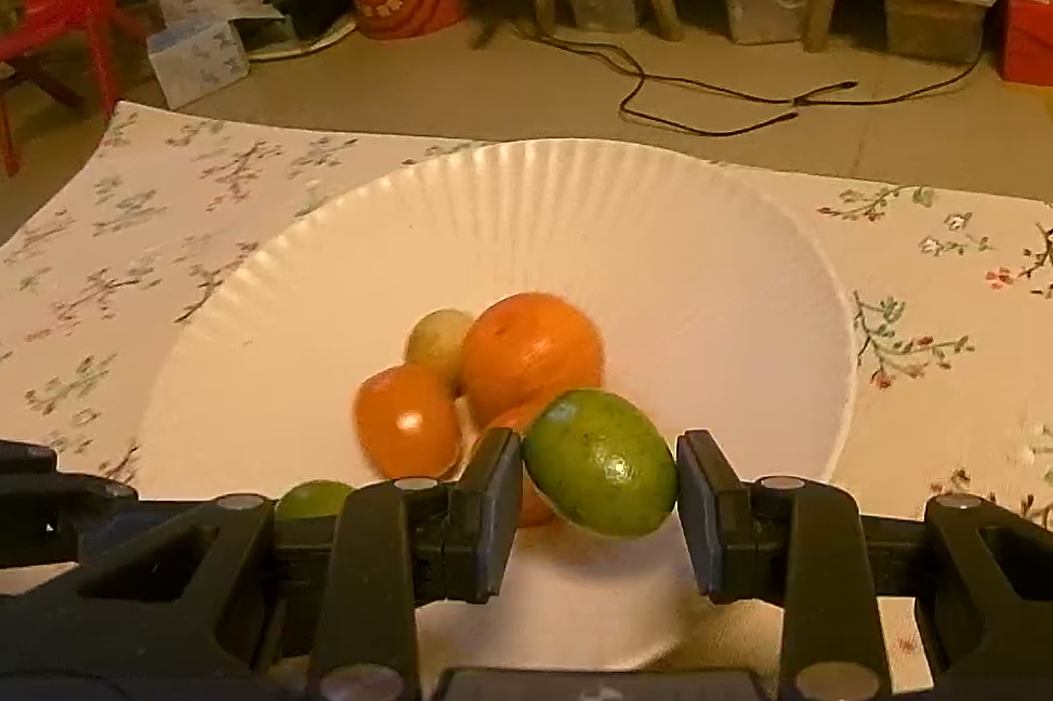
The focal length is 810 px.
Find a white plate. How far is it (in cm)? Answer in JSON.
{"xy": [721, 315], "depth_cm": 23.5}
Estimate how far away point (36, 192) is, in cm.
124.1
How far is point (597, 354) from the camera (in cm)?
22.7
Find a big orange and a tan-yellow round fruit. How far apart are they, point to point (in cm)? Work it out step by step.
Big orange: pixel (528, 345), depth ≈ 22.0 cm
Tan-yellow round fruit: pixel (438, 335), depth ≈ 24.4 cm
Difference across the image ≈ 3.0 cm
Depth difference = 24.4 - 22.0 = 2.4 cm
Straight-line distance = √(difference across the image² + depth difference²) = √(3.0² + 2.4²) = 3.8 cm
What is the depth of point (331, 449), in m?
0.233
